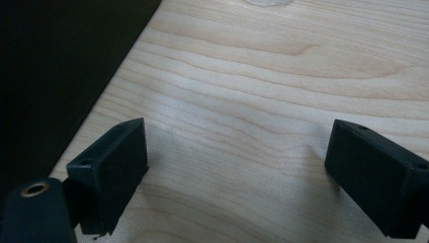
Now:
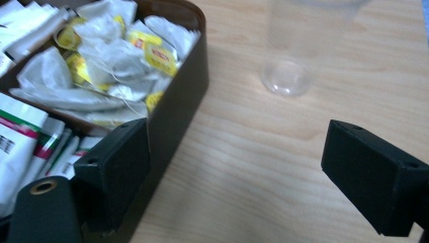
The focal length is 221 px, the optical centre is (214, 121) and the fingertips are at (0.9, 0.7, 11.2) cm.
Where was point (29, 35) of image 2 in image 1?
out of view
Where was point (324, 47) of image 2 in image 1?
out of view
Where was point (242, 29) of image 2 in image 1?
out of view
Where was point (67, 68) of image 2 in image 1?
out of view
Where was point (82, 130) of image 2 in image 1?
out of view
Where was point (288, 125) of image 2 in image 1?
[270, 39]
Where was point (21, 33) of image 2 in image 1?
out of view
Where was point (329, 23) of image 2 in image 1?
out of view
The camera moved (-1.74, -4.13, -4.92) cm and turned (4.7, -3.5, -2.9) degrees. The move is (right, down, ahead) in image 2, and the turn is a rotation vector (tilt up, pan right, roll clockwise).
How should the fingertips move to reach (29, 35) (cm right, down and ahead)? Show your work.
Same point in image 1: out of view, so can't triangulate
Depth by eye ~ 18.1 cm
Right of the camera ~ -15.3 cm
Down from the camera ~ -7.1 cm
From the fingertips = (right, down, depth) - fingertips = (-15.3, -7.1, 18.1) - (0.9, 0.7, 11.2) = (-16.2, -7.8, 6.9) cm
If I closed now, would that point be between the fingertips? no
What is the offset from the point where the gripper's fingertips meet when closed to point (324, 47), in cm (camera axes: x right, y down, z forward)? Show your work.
Same point in image 1: out of view, so can't triangulate
Depth by eye ~ 15.1 cm
Right of the camera = (x - centre x) * depth / focal length = (324 - 214) * 15.1 / 221 = 7.5 cm
Down from the camera = (y - centre y) * depth / focal length = (47 - 121) * 15.1 / 221 = -5.1 cm
From the fingertips = (right, down, depth) - fingertips = (7.5, -5.1, 15.1) - (0.9, 0.7, 11.2) = (6.6, -5.8, 3.9) cm
If I closed now, would that point be between the fingertips? no
